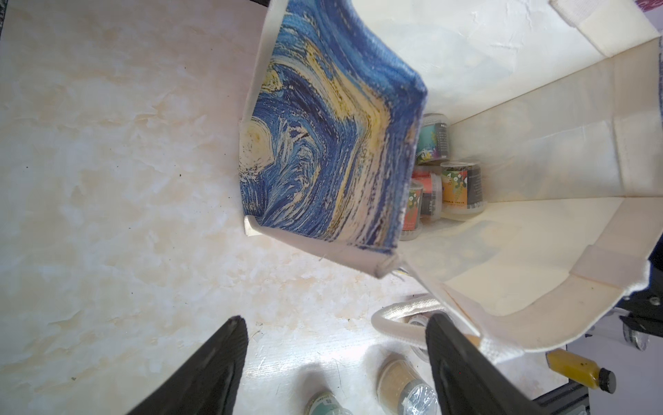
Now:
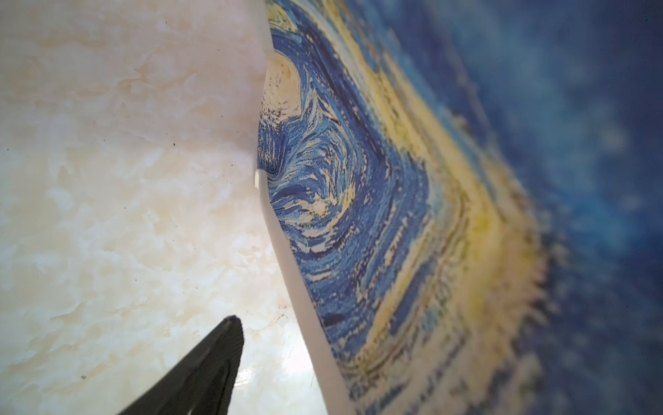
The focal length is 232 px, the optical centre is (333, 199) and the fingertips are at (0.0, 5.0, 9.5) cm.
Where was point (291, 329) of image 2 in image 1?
[264, 343]
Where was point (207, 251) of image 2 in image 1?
[198, 271]
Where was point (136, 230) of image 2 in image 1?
[138, 248]
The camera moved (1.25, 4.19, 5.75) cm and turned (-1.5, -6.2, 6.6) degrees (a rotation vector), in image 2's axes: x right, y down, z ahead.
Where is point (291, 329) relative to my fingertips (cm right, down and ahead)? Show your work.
Match in image 1: (264, 343)
Lens distortion: small, but non-square pixels can throw off triangulation
Depth by eye ≈ 27.9 cm
Right of the camera ≈ -5.0 cm
Down from the camera ≈ 14.6 cm
Offset = (right, down, depth) - fingertips = (-5.0, 14.6, 27.9) - (0.0, 5.0, 9.5) = (-5.0, 9.6, 18.4) cm
Between the fingers? no
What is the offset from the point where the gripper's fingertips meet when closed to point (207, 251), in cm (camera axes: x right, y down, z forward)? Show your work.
Match in image 1: (198, 271)
Lens distortion: small
Corrected for the turn = (198, 271) rotated by (1.5, 6.2, -6.6) degrees = (239, 274)
Shift in x = 239 - 207 = 32 px
Pixels from centre = 239 - 333 = -94 px
Depth = (focal length * move right - pixels from centre * move ahead) / shift = (232 * 1.25 - (-94) * 5.75) / 32 = (290 - (-540.5)) / 32 = 830.5 / 32 = 26.0 cm
Right of the camera ≈ -14.2 cm
Down from the camera ≈ 5.4 cm
Offset = (right, down, depth) - fingertips = (-14.2, 5.4, 26.0) - (0.0, 5.0, 9.5) = (-14.2, 0.4, 16.5) cm
Between the fingers? no
